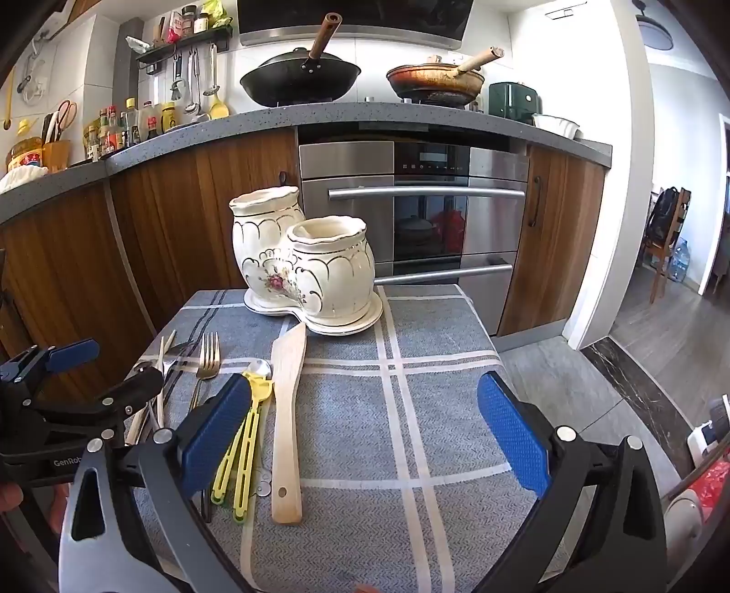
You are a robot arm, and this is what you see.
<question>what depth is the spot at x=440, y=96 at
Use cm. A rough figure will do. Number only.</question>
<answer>66</answer>
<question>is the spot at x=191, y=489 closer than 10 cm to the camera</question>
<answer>yes</answer>
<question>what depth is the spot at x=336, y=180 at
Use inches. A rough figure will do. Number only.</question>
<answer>22</answer>
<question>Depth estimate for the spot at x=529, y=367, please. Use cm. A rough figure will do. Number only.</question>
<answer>90</answer>
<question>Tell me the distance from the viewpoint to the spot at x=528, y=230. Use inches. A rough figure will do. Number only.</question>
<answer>27</answer>
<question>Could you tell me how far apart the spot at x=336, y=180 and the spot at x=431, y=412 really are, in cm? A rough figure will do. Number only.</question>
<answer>49</answer>
